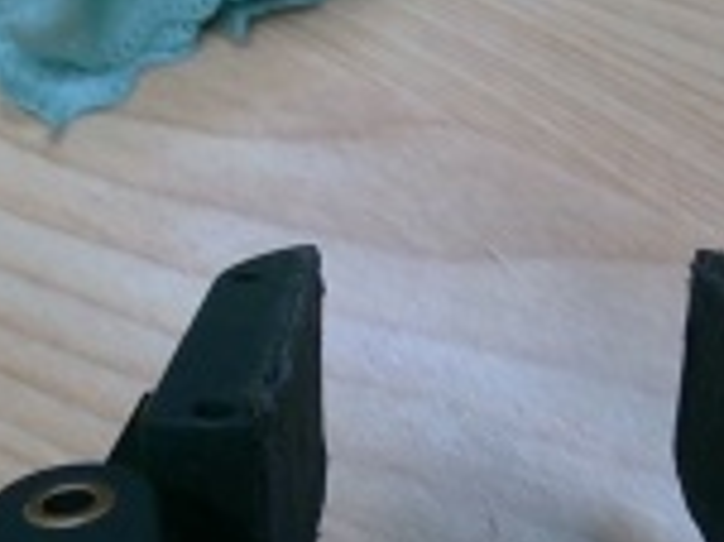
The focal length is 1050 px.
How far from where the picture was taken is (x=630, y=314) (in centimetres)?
13.5

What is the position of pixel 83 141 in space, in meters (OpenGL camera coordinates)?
(-0.041, 0.019, -0.158)

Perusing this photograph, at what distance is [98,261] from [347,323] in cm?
3.6

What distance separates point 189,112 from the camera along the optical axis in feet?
0.52

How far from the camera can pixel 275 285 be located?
0.09 metres

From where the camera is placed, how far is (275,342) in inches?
3.24

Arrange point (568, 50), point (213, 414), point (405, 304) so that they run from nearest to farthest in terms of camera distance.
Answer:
point (213, 414)
point (405, 304)
point (568, 50)

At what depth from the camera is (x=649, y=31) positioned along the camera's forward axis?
0.16 metres

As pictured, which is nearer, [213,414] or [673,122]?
[213,414]

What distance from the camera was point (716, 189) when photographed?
14.4 centimetres

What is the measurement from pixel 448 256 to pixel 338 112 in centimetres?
3.1

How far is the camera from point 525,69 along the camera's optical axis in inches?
6.29

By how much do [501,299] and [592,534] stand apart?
34 millimetres

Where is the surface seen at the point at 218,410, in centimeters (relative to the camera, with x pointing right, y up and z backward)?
(-1.0, -1.0, -7.4)

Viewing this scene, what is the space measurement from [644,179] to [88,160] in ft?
0.27

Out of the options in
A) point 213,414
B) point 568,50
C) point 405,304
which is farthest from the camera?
point 568,50

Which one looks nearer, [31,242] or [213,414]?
[213,414]

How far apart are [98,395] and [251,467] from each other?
0.07m

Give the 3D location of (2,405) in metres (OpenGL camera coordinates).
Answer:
(-0.045, -0.017, -0.135)

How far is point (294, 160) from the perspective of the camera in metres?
0.15

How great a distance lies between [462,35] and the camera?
0.540ft

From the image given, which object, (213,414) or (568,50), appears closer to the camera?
(213,414)

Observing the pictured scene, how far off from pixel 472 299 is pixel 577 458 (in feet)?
0.08
